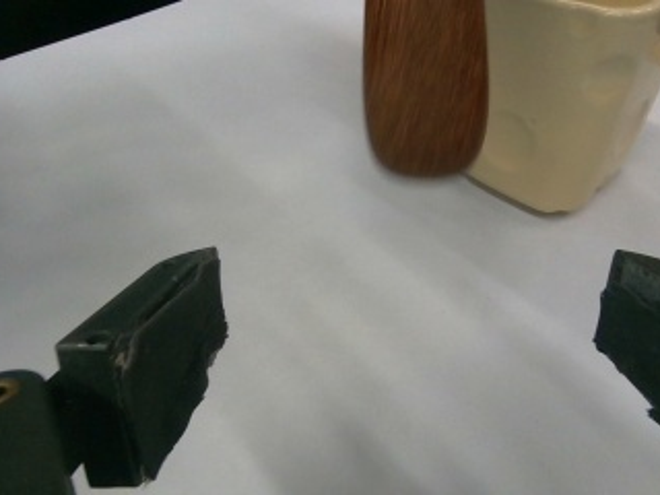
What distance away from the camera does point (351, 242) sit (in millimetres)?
242

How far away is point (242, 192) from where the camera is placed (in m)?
0.281

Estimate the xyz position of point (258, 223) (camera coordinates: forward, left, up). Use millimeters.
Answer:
(261, 40, 14)

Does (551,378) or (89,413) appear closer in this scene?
(89,413)

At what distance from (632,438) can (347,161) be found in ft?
0.682

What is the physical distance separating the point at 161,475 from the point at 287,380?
0.058m

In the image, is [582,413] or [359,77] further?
[359,77]

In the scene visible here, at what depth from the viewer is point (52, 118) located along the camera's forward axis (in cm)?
36.9

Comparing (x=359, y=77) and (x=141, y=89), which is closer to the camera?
(x=359, y=77)

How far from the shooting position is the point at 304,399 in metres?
0.188

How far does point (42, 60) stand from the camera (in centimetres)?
44.4

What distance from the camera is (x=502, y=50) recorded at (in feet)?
0.626

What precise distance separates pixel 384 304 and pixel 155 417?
15.3 centimetres

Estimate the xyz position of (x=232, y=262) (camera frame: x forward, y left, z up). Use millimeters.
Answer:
(244, 51, -8)

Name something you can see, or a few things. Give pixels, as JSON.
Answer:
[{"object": "handle", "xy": [425, 83]}]

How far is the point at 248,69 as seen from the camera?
0.387 meters

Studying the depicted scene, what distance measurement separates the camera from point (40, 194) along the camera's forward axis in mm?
305

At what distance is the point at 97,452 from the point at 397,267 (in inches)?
6.92
